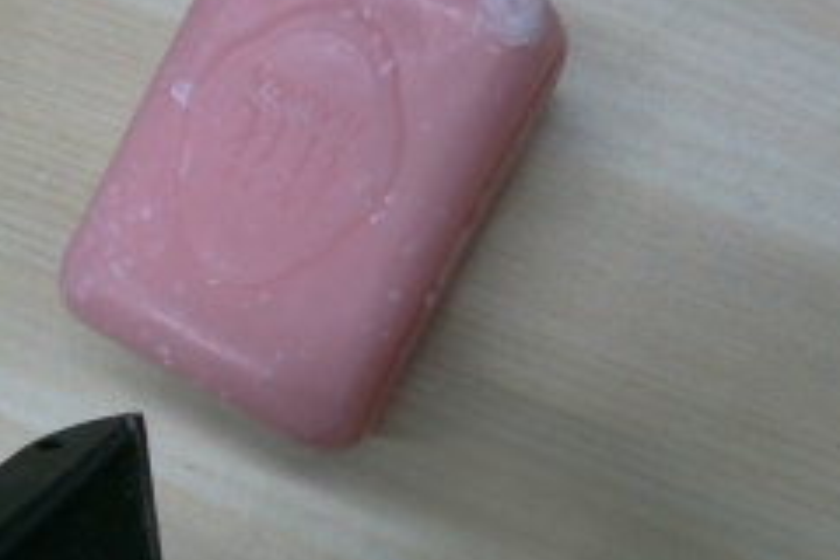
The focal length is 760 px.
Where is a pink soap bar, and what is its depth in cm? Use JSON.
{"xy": [348, 96], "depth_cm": 11.1}
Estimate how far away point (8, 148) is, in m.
0.147
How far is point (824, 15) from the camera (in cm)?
13.4
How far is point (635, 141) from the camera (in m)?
0.137
